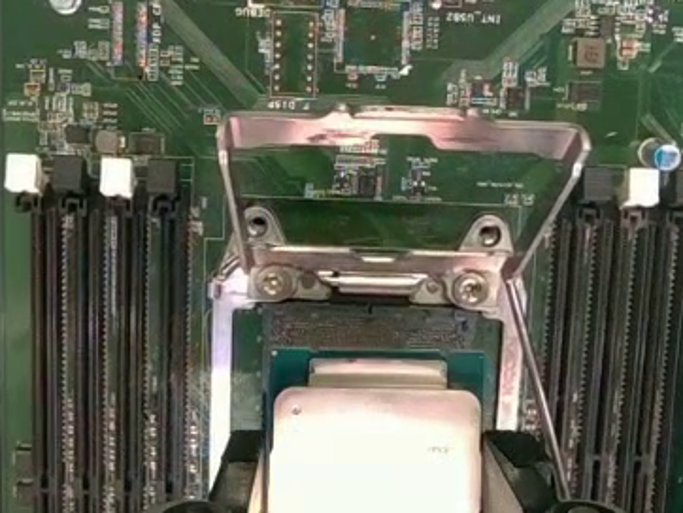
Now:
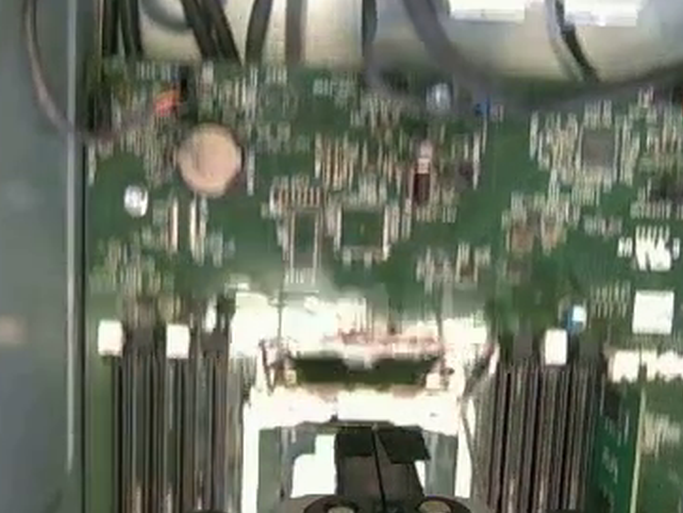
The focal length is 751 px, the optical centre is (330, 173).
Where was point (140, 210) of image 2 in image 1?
[71, 7]
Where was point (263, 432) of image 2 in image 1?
[238, 314]
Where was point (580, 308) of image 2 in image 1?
[668, 146]
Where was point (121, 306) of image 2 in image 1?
[45, 140]
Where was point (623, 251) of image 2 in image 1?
out of view
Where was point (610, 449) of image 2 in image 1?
out of view
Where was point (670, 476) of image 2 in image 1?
out of view
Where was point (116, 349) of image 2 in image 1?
[32, 191]
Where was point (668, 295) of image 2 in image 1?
out of view
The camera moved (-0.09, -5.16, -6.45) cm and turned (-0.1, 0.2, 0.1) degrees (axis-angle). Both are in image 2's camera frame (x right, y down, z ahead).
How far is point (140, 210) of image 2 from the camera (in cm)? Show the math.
In image 1: (71, 7)
Lens distortion: small
With the camera's turn undone = (71, 7) rotated by (0.1, -0.2, -0.1) degrees = (68, 6)
Parallax in y = 6 - 210 = -204 px
Pixels from centre = 6 - 173 = -167 px
Depth = (focal length * move down - pixels from centre * move ahead) / parallax = (751 * (-5.16) - (-167) * (-6.45)) / (-204) = (-3875.16 - 1077.15) / (-204) = -4952.31 / (-204) = 24.3 cm
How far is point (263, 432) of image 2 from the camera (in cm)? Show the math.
In image 1: (238, 314)
Lens distortion: small
With the camera's turn undone = (238, 314) rotated by (0.1, -0.2, -0.1) degrees = (236, 313)
Parallax in y = 313 - 432 = -119 px
Pixels from centre = 313 - 173 = 140 px
Depth = (focal length * move down - pixels from centre * move ahead) / parallax = (751 * (-5.16) - 140 * (-6.45)) / (-119) = (-3875.16 - (-903)) / (-119) = -2972.16 / (-119) = 25.0 cm
